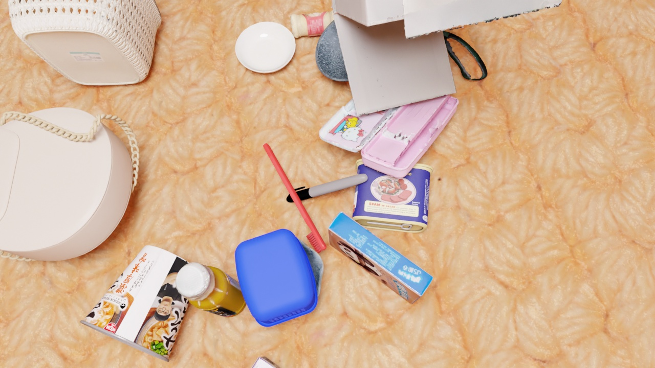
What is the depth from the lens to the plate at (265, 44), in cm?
81.7
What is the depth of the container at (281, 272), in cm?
61.1
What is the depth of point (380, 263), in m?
0.638
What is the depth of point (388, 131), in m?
0.707
